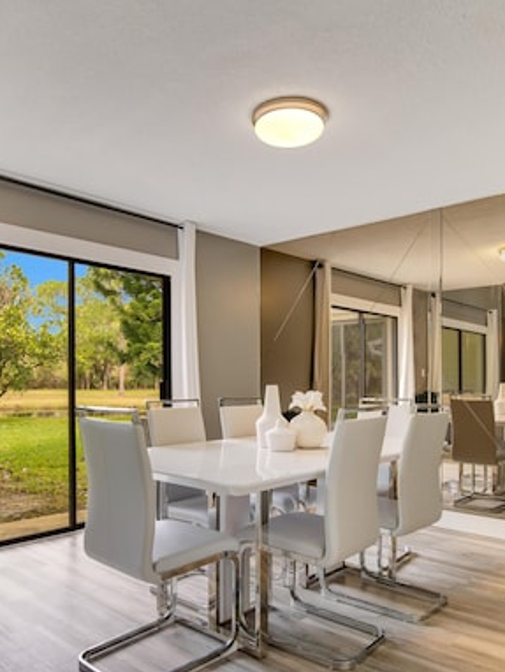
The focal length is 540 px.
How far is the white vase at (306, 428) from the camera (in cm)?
296.1
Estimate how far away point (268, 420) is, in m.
2.98
